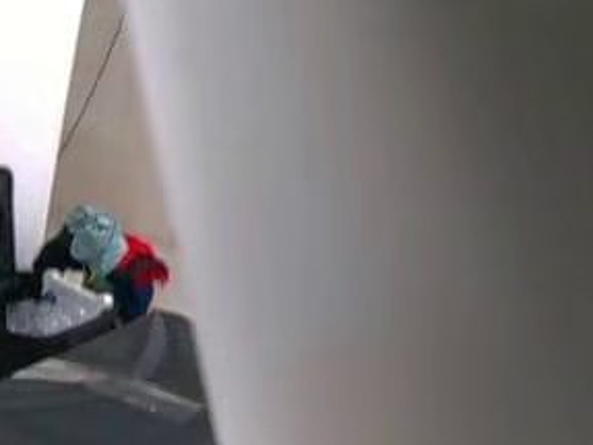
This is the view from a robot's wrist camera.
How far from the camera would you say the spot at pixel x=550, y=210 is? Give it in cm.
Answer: Depth: 4.7 centimetres.
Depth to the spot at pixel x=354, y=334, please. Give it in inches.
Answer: That's 2.1 inches.
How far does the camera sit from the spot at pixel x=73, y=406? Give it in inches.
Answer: Around 32.1 inches.
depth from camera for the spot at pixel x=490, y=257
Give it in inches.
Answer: I'd say 1.9 inches.
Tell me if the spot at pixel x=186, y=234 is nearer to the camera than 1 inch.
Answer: no
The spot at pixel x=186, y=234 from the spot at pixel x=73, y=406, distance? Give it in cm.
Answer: It comes to 79.9 centimetres.
